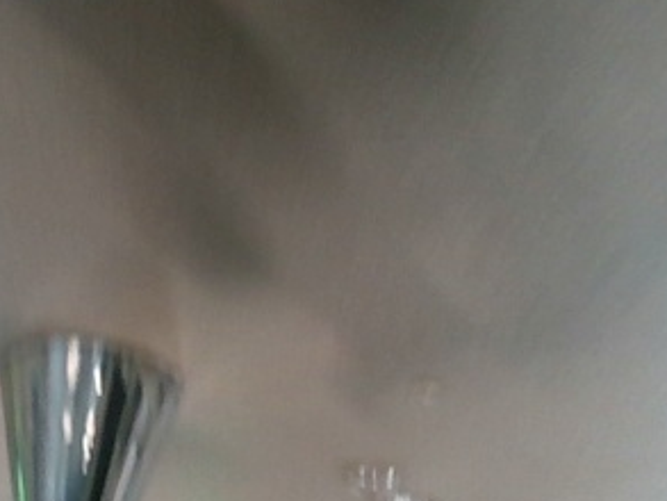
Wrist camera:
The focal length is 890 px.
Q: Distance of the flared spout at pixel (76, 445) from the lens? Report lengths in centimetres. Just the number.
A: 16.9
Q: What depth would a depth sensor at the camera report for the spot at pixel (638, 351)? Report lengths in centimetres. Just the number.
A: 17.7
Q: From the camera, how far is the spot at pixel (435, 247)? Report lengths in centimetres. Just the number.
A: 14.2
